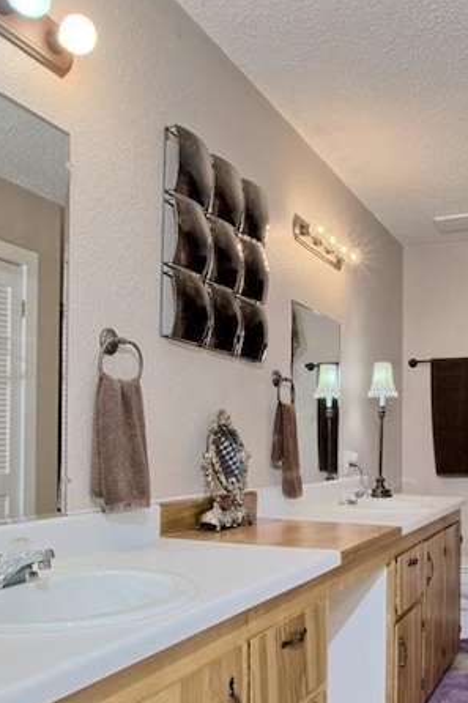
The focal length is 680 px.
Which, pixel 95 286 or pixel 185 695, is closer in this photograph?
pixel 185 695

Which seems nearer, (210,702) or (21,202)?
(210,702)

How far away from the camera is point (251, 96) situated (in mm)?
2593

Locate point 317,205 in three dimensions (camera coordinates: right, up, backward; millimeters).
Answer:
(379, 616, -3124)

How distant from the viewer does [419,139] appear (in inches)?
117

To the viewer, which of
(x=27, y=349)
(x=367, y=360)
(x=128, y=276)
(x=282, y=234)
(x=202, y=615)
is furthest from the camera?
(x=367, y=360)

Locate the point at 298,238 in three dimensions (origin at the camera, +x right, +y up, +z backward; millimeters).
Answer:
(275, 440, -2899)

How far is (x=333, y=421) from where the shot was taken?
3.12 m

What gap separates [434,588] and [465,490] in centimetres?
158

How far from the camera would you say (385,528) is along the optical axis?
2017 mm

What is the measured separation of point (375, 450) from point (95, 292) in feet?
7.91

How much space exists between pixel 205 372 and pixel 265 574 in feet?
3.31

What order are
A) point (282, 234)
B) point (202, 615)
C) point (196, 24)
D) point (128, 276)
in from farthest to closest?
point (282, 234)
point (196, 24)
point (128, 276)
point (202, 615)

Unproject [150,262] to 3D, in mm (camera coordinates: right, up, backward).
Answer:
(-222, 228, -1967)

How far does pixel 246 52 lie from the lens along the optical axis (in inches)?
95.4

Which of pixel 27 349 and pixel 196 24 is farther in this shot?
pixel 196 24

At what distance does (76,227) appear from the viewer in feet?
5.65

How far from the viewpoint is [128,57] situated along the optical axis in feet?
6.46

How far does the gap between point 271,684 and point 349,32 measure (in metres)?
1.95

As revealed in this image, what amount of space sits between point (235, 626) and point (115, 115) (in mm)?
1333

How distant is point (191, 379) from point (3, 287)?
0.73 metres

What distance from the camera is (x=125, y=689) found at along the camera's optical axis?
2.89 ft

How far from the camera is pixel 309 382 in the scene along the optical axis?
288 cm
